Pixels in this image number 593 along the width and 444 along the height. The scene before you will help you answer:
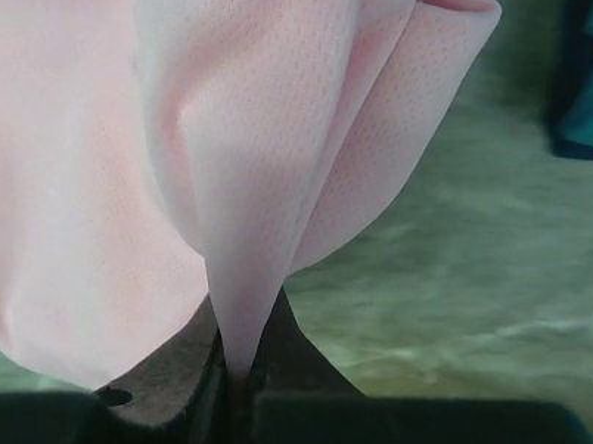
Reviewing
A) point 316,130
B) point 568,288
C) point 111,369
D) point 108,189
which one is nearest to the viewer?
point 316,130

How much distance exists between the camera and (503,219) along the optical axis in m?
0.240

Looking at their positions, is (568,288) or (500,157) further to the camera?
(568,288)

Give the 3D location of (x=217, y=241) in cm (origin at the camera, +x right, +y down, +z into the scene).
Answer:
(-1.5, 0.4, 10.7)

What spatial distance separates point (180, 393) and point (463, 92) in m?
0.172

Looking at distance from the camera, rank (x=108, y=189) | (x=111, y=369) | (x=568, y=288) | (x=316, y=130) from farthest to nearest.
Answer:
1. (x=568, y=288)
2. (x=111, y=369)
3. (x=108, y=189)
4. (x=316, y=130)

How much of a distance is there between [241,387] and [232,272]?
0.091 feet

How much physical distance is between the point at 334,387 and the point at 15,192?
0.572 ft

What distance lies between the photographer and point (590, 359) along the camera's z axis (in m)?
0.278

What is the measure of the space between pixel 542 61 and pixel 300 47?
0.467ft

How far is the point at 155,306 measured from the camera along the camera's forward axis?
8.35 inches

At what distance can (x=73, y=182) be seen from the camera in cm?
20.4

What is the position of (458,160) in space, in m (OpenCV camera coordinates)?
(0.062, -0.024, 0.227)

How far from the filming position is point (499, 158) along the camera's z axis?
22.7 cm

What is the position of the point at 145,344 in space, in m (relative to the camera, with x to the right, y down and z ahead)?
(-0.057, 0.046, 0.217)

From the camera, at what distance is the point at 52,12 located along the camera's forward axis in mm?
184

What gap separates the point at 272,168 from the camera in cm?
10.5

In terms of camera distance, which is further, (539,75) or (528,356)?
(528,356)

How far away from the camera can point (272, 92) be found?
10.2 cm

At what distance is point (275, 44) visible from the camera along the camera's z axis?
10.0cm

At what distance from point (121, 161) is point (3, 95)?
0.160 ft
